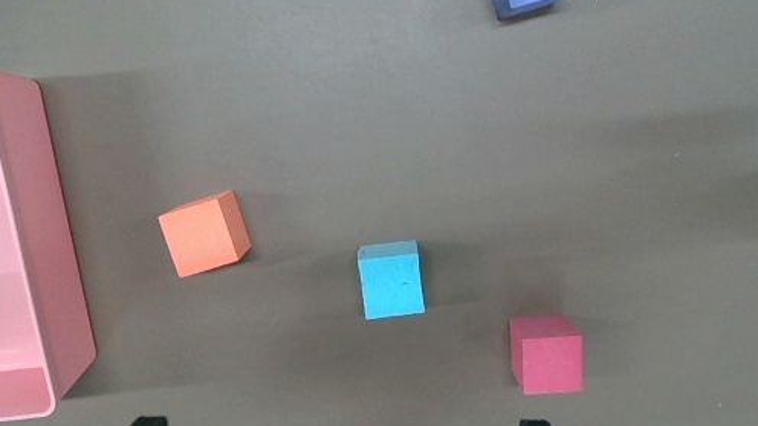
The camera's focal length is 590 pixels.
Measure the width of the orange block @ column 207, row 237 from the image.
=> About 7.4 centimetres
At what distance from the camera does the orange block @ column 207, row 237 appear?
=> About 55.5 centimetres
